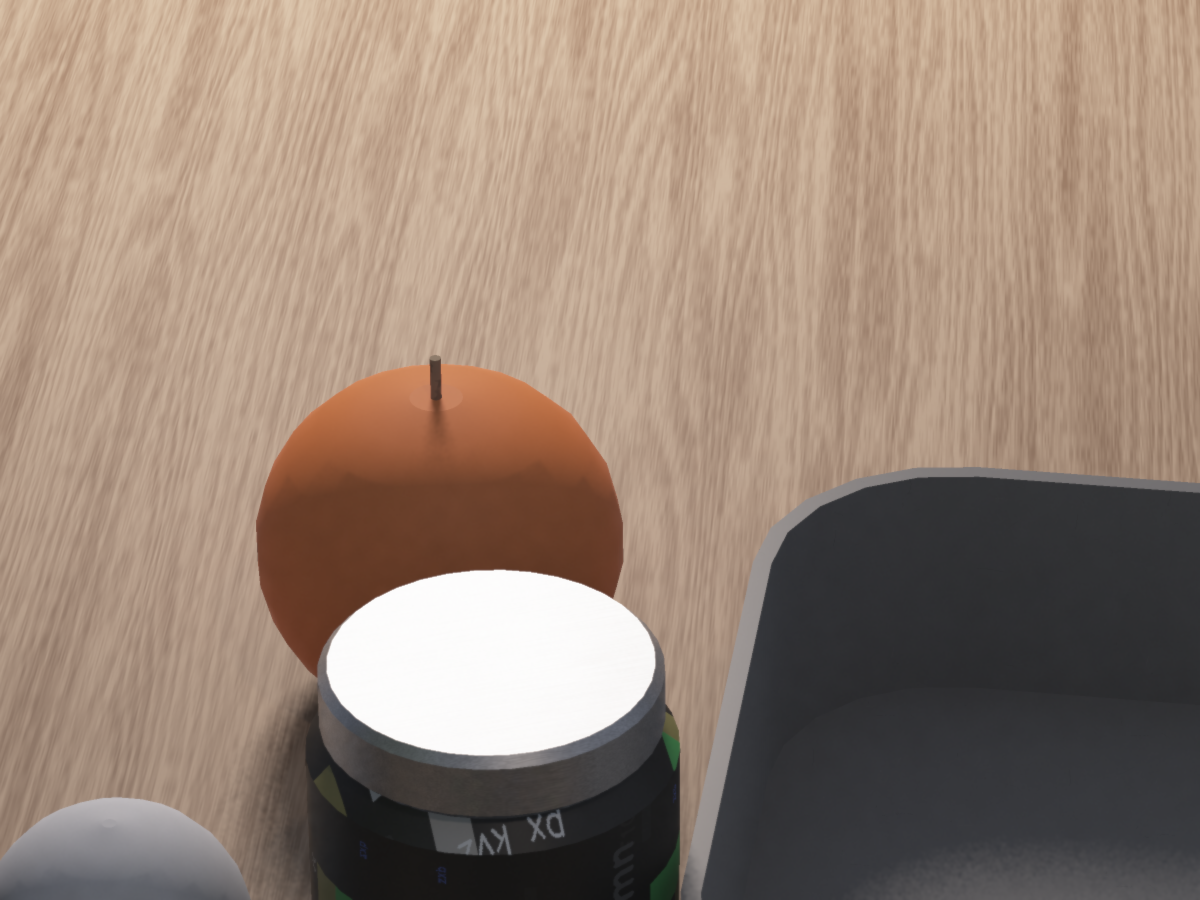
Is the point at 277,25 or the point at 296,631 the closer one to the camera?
the point at 296,631

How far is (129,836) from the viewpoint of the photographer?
1.025 metres

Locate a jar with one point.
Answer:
[493,748]

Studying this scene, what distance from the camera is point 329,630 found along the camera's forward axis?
3.683 feet

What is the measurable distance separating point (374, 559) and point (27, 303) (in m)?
0.238

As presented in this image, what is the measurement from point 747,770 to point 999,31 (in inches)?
16.48

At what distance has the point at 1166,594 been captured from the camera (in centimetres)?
114.2

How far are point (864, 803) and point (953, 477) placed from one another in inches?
2.96

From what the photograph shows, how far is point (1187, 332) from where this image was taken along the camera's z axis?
1304 mm

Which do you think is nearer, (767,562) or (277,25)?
(767,562)

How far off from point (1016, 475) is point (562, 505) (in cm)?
10.2

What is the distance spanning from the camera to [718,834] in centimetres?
102.9

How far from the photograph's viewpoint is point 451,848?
3.212 feet

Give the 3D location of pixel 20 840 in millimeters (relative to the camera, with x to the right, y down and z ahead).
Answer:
(-118, 79, 1036)

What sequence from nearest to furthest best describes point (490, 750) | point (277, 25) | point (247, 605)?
point (490, 750) < point (247, 605) < point (277, 25)

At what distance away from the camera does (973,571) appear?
1146 mm

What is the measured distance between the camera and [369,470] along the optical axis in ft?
3.663

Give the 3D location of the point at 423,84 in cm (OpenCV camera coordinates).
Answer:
(-4.9, -10.2, 142.2)
